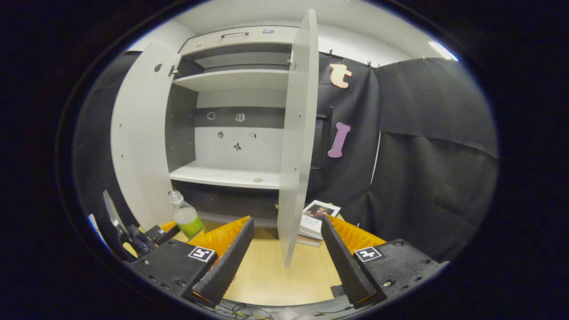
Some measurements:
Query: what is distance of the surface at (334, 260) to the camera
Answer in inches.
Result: 3.4 inches
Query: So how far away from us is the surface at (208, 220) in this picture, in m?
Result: 0.521 metres
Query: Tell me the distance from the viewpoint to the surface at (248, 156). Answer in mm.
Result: 674 millimetres
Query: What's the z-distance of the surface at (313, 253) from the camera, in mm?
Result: 486 millimetres
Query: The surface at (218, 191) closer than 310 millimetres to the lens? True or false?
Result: False
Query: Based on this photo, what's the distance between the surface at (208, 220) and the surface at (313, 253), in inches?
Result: 19.1 inches
